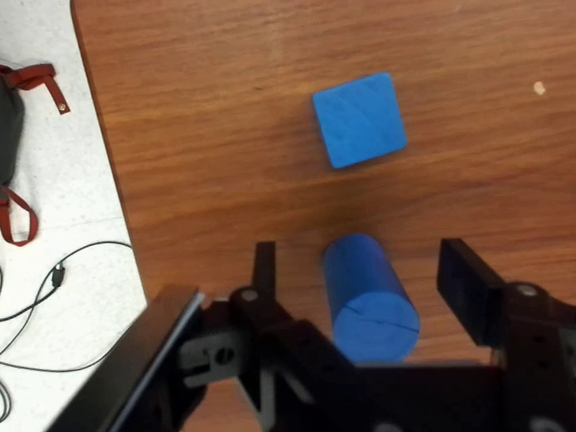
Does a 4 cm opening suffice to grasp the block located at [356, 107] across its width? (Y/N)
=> Y.
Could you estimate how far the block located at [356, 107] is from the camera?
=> 15.1 cm.
